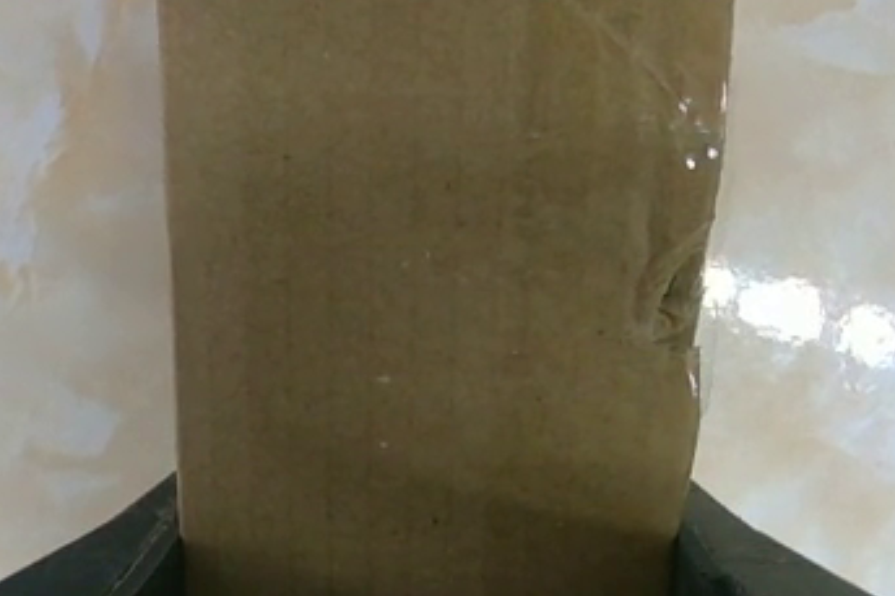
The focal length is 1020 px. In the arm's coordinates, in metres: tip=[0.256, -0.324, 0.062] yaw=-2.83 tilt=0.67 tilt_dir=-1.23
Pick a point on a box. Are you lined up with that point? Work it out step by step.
Box: at (446, 22)
Where the gripper would land if lowered straight down: (428, 468)
Gap right in the picture ≈ 0.004 m
Gap up in the picture ≈ 0.058 m
Picture right, in the arm's axes = (cos(yaw), sin(yaw)) = (cos(-2.83), sin(-2.83)) = (-0.952, -0.307)
Picture up, in the arm's axes = (-sin(yaw), cos(yaw)) = (0.307, -0.952)
Move = gap right × picture right + gap up × picture up = 0.004 × (-0.952, -0.307) + 0.058 × (0.307, -0.952) = (0.014, -0.056) m
Goal = tip + move = (0.256, -0.324) + (0.014, -0.056) = (0.270, -0.380) m
Length of the move = √(0.014² + (-0.056)²) = 0.058 m
Lined up (within 0.02 m)? 0.058 ≥ 0.02, so no
